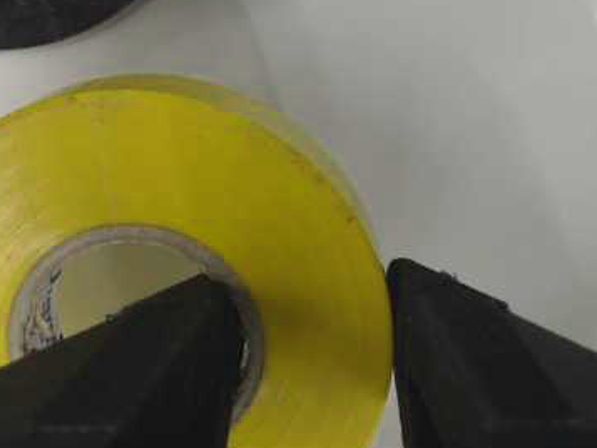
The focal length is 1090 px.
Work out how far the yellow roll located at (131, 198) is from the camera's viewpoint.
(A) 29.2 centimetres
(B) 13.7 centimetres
B
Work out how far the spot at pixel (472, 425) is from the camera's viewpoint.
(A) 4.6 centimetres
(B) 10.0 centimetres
B
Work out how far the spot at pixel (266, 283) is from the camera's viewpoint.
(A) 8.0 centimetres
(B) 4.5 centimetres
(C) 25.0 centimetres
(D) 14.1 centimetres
D
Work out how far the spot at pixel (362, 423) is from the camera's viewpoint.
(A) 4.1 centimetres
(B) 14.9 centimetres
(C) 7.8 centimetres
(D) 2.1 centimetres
B
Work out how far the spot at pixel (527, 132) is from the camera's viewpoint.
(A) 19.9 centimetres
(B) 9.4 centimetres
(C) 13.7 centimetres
A
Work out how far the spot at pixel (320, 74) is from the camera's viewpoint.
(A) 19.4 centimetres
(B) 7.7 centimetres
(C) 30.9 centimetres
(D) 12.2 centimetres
A
